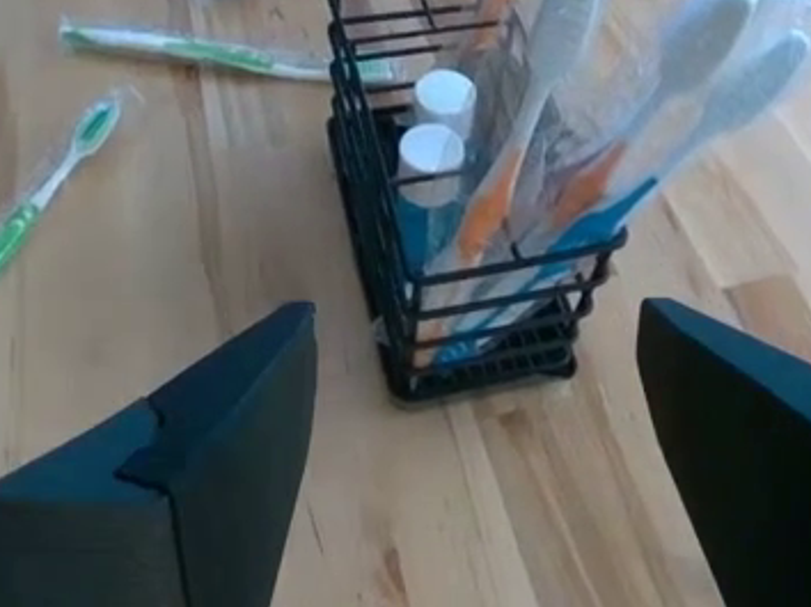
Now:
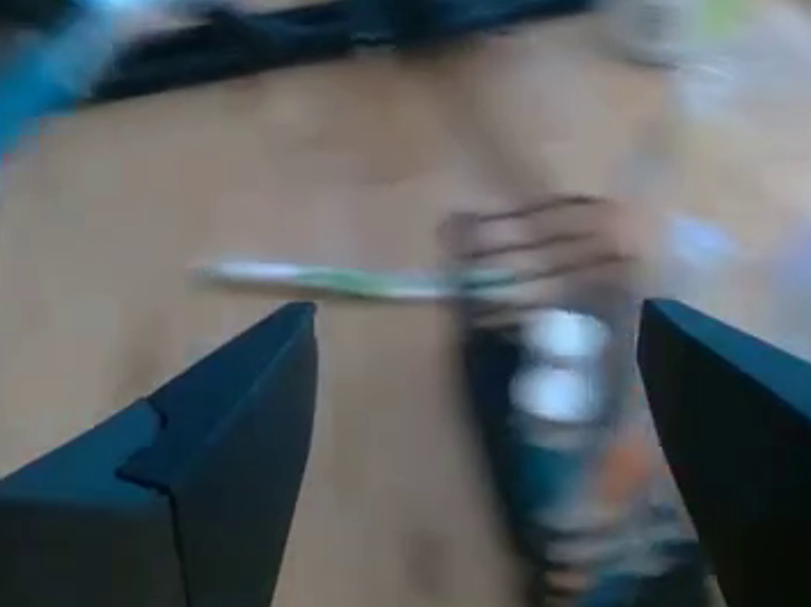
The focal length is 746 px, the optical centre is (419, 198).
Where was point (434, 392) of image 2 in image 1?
[310, 167]
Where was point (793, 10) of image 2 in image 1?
out of view
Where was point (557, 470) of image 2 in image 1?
[422, 219]
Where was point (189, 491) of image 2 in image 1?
on the gripper
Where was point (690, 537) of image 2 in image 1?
[545, 285]
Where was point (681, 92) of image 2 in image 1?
out of view
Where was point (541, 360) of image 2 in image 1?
[416, 115]
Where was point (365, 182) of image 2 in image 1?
out of view
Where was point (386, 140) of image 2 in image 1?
out of view
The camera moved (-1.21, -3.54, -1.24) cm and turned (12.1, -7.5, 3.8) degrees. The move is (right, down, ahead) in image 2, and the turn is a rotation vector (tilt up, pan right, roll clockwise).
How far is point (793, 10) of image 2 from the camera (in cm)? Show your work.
Match in image 1: out of view, so can't triangulate
Estimated depth ≈ 65.6 cm
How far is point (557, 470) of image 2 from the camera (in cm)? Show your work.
Match in image 1: (422, 219)
Lens distortion: small
Corrected for the turn = (422, 219) rotated by (-12.1, 7.5, -3.8) degrees = (529, 378)
Parallax in y = 378 − 470 = -92 px
Pixels from centre = 378 − 198 = 180 px
Depth = (focal length × move down − pixels from centre × move ahead) / parallax = (746 × (-3.54) − 180 × (-1.24)) / (-92) = (-2640.84 − (-223.2)) / (-92) = -2417.64 / (-92) = 26.3 cm
